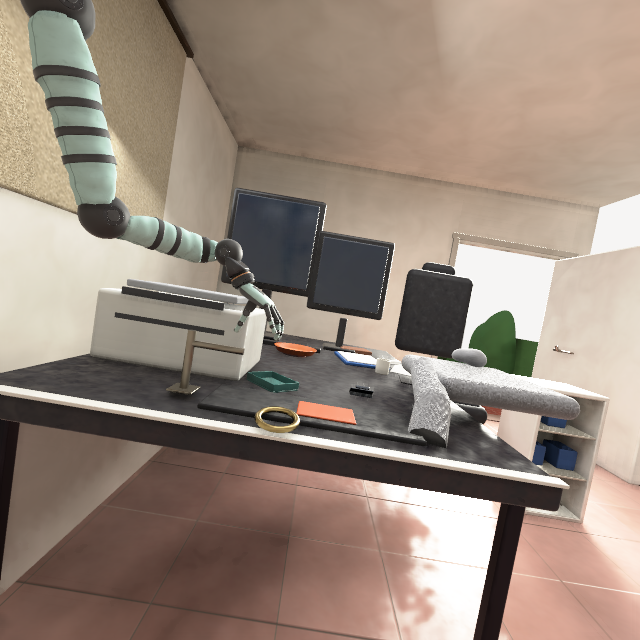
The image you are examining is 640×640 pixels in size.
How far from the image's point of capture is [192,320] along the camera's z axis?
129.7 centimetres

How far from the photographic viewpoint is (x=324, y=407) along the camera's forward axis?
1.11 metres

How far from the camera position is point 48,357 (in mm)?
1837

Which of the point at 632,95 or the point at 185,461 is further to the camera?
the point at 632,95

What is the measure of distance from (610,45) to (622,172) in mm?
1973

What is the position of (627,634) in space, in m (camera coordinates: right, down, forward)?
(1.276, 1.305, 1.389)

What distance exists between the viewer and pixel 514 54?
2245mm

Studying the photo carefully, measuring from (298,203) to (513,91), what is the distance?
186.9 cm

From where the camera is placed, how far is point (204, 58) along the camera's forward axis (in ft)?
9.22

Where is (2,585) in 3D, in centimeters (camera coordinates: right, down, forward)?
(-100.6, 84.1, 106.0)

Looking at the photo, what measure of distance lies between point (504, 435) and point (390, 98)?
114.89 inches

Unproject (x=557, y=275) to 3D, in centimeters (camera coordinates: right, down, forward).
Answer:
(310.3, -58.1, 437.1)

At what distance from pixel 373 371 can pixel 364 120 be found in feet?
8.63

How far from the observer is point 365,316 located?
2.73m

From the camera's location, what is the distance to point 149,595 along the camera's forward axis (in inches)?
47.55

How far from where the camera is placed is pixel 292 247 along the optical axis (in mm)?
2682

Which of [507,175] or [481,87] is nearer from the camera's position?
[481,87]

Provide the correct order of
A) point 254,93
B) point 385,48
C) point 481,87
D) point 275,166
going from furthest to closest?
point 275,166 → point 254,93 → point 481,87 → point 385,48

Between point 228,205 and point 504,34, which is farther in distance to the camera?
point 228,205

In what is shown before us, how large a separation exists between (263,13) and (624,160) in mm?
3532

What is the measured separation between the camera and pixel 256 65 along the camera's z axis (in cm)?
278.8

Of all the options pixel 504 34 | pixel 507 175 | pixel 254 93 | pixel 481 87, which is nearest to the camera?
pixel 504 34

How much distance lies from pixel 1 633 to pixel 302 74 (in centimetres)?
359.2
